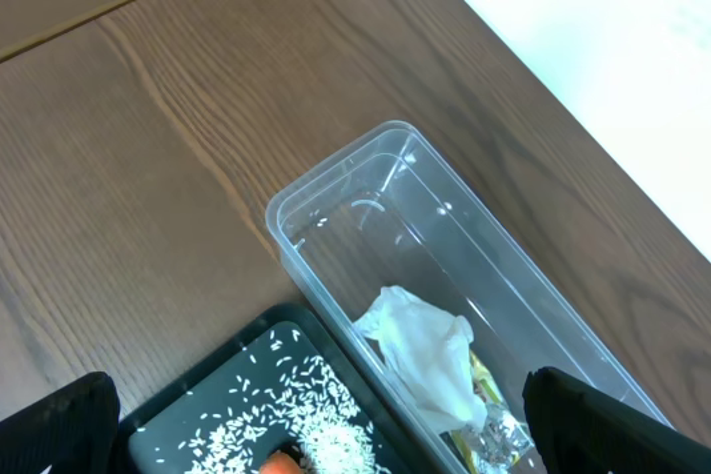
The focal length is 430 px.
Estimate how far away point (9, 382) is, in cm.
32.4
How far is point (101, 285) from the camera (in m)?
0.354
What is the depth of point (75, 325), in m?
0.342
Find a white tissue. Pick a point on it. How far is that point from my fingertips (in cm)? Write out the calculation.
Where the fingertips would meet: pixel (317, 392), depth ≈ 9.5 cm
White tissue: pixel (424, 337), depth ≈ 35.6 cm
Forward = object depth - fingertip depth = 35.6 - 9.5 = 26.1 cm
Right of the fingertips ≈ 8.5 cm
Down from the fingertips ≈ 4.7 cm
Straight-line distance = sqrt(forward^2 + right^2 + down^2) = sqrt(26.1^2 + 8.5^2 + 4.7^2) = 27.8 cm
